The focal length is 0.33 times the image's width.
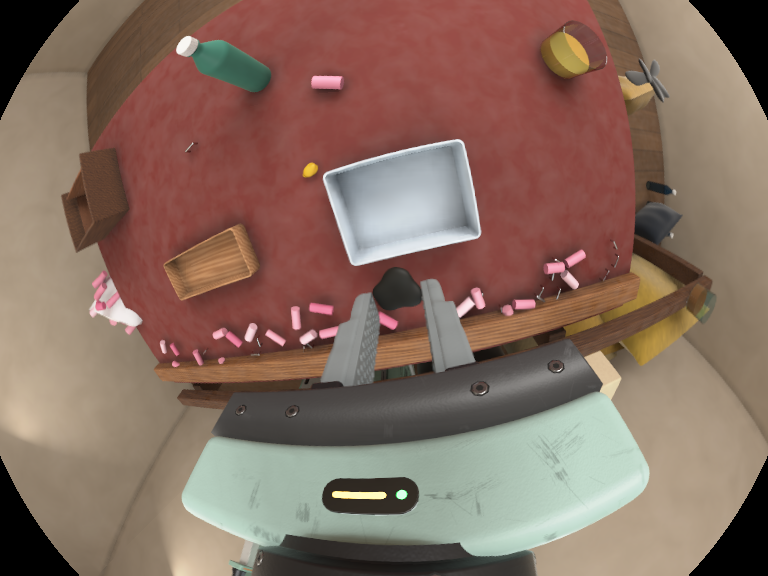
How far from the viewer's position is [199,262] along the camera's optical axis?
1.672ft

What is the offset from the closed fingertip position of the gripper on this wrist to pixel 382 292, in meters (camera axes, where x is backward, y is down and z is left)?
(0.008, -0.005, 0.010)

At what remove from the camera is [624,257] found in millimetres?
446

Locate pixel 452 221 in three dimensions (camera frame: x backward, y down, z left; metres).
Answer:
(-0.448, -0.124, -0.127)

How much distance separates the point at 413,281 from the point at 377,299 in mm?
26

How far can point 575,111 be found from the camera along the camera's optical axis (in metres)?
0.32

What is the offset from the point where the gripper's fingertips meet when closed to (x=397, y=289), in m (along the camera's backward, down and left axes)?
(0.014, -0.007, 0.002)

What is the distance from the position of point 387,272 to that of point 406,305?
0.02 metres

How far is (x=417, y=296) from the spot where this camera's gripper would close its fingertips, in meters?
0.02

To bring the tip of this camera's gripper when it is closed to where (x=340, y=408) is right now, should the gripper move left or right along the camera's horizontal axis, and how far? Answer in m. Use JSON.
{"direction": "left", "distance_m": 0.021}

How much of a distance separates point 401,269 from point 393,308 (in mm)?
25

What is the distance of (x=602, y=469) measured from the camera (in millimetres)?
24

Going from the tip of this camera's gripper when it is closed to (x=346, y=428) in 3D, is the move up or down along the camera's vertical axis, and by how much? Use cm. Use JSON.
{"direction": "down", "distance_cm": 2.6}

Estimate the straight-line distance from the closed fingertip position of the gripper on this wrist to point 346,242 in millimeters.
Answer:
272

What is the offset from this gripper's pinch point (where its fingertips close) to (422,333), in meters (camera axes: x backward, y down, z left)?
(-0.382, 0.090, -0.074)

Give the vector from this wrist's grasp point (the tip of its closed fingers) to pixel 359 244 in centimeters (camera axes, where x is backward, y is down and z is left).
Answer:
(-32.4, -9.1, 5.6)

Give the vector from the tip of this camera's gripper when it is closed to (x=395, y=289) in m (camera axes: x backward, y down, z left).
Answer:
(0.014, -0.007, 0.003)

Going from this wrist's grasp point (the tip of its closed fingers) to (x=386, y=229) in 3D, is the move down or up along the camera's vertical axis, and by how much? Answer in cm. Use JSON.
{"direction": "up", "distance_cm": 11.7}

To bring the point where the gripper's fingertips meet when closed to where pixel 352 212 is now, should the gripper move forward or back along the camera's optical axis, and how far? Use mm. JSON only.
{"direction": "forward", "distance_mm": 298}

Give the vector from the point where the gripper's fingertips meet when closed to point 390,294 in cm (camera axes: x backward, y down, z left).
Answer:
(1.0, -0.4, 0.6)
